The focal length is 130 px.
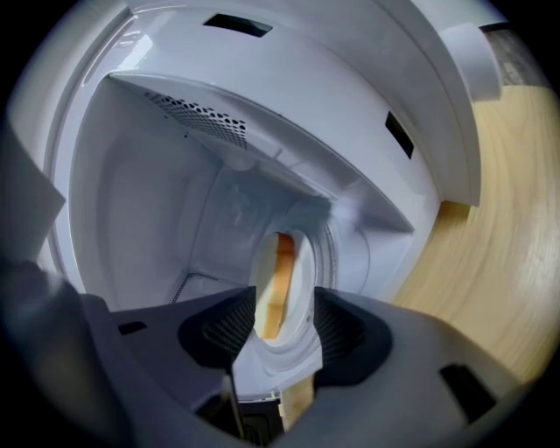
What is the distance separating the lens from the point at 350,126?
36 millimetres

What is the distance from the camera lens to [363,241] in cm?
10.6

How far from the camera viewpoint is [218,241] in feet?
1.028

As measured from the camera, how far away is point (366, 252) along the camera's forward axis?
0.332 ft

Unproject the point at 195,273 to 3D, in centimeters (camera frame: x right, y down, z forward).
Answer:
(-23.1, 13.6, 30.6)

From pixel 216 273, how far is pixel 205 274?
31mm

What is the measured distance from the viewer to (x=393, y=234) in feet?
0.267

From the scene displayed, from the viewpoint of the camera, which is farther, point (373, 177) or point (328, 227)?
point (328, 227)

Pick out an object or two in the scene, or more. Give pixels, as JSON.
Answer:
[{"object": "white plate", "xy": [304, 271]}]

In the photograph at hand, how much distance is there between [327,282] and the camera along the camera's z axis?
0.406ft

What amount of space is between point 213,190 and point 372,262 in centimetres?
30.3

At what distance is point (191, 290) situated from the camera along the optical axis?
26.8cm

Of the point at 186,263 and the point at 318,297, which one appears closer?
the point at 318,297

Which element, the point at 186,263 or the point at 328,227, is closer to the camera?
the point at 328,227

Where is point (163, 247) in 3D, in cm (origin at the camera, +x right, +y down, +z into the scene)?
(-20.8, 4.3, 18.5)

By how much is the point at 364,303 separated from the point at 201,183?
30.3cm

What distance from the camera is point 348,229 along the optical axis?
0.404 feet

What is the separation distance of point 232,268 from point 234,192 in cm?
20.2
